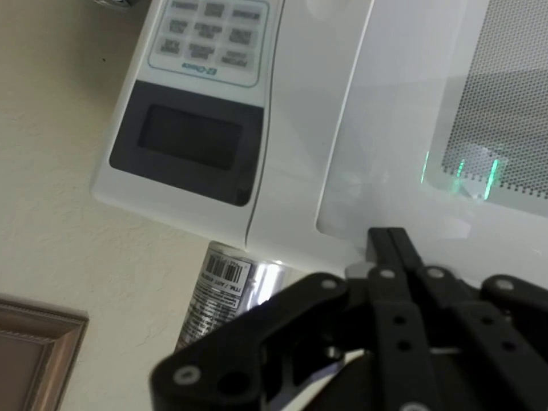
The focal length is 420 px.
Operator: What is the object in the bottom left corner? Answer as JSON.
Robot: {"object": "brown frame"}
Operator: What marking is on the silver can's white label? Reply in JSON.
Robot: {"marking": "barcode"}
Operator: Which one is more distant from the lens: the surface at (240, 363) or the surface at (292, 154)? Use a full sentence.
Robot: Measured from the camera, the farther of the surface at (240, 363) and the surface at (292, 154) is the surface at (292, 154).
Operator: Determine whether the control panel near (194, 96) is located at a distance greater than 10 centimetres from the camera.
Robot: Yes.
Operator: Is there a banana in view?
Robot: No, there isn't.
